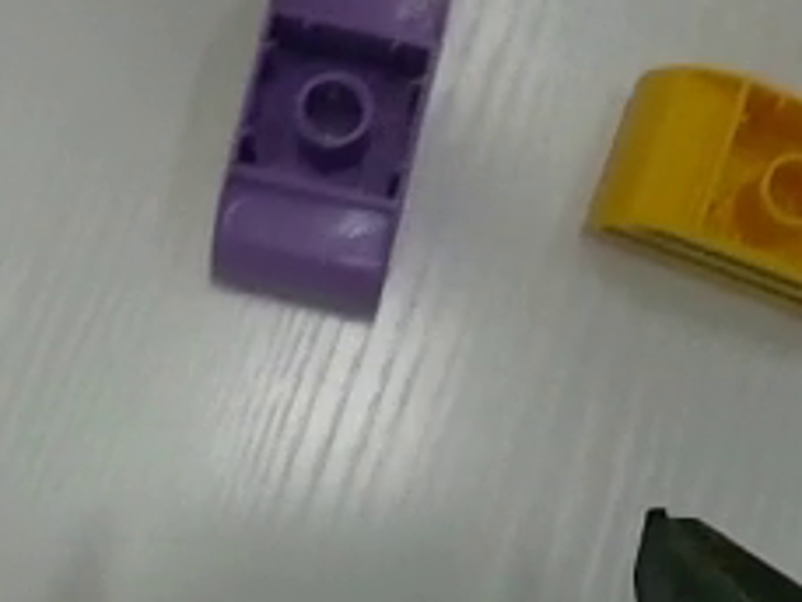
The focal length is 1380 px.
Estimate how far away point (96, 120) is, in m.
0.26
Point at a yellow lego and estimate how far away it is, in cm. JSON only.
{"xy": [740, 176], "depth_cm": 24.7}
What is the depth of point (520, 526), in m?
0.25
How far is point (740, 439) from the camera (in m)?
0.26
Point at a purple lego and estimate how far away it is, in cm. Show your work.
Location: (348, 43)
Opposite edges: (244, 115), (410, 156)
Apparent size = sqrt((410 - 244)^2 + (156 - 115)^2) = 171 px
Actual size ≈ 3.1 cm
Distance from the camera = focal length * actual size / apparent size = 1380 * 3.1 / 171 = 25.0 cm
